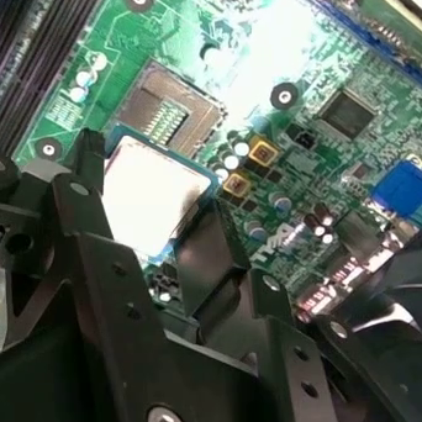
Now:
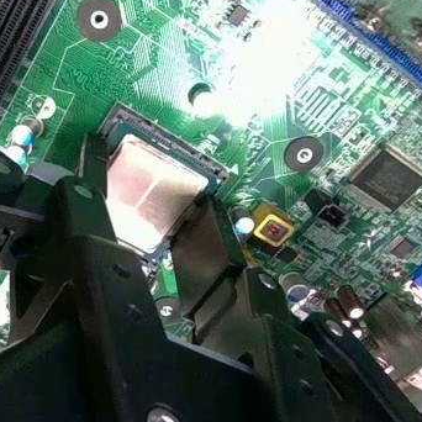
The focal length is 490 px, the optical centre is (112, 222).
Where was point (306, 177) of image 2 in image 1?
[287, 114]
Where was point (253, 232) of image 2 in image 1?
[248, 155]
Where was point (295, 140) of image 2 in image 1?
[278, 85]
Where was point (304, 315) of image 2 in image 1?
[289, 228]
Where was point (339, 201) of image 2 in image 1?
[312, 132]
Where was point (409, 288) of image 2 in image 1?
[367, 204]
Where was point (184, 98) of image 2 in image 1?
[197, 54]
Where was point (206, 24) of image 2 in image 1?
[213, 0]
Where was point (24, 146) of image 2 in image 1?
[84, 88]
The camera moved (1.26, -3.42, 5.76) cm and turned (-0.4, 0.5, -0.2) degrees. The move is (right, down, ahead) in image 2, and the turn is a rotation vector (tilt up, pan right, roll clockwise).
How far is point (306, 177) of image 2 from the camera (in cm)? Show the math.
Match in image 1: (287, 114)
Lens distortion: small
Corrected for the turn = (287, 114) rotated by (0.4, -0.5, 0.2) degrees = (283, 111)
Disparity in y = 111 - 177 = -66 px
Pixels from centre = 111 - 222 = -111 px
Depth = (focal length × move down - pixels from centre × move ahead) / disparity = (490 × (-3.42) - (-111) × 5.76) / (-66) = (-1675.8 - (-639.36)) / (-66) = -1036.44 / (-66) = 15.7 cm
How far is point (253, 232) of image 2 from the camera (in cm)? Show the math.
Match in image 1: (248, 155)
Lens distortion: small
Corrected for the turn = (248, 155) rotated by (0.4, -0.5, 0.2) degrees = (244, 152)
Disparity in y = 152 - 232 = -80 px
Pixels from centre = 152 - 222 = -70 px
Depth = (focal length × move down - pixels from centre × move ahead) / disparity = (490 × (-3.42) - (-70) × 5.76) / (-80) = (-1675.8 - (-403.2)) / (-80) = -1272.6 / (-80) = 15.9 cm
